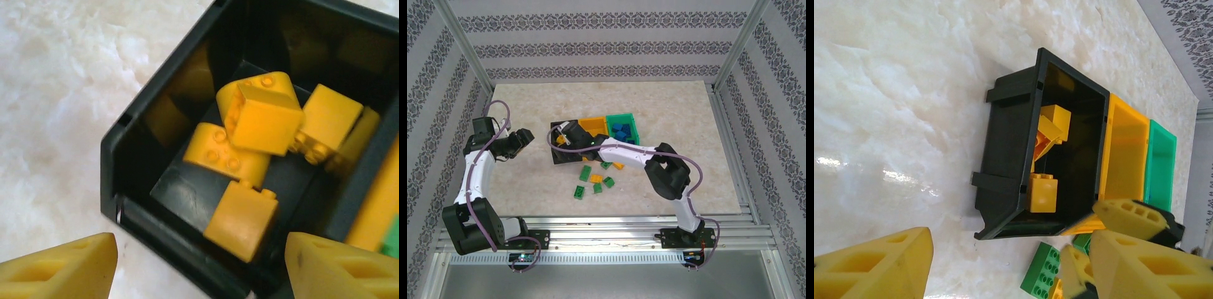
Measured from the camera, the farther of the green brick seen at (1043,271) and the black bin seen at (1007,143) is the green brick.
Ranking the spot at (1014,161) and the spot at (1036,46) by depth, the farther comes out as the spot at (1036,46).
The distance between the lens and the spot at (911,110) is 220 mm.
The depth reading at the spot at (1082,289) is 172 mm.
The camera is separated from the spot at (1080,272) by 181 mm.
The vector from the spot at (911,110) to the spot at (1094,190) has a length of 205 mm.
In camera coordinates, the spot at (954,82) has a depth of 246 mm.
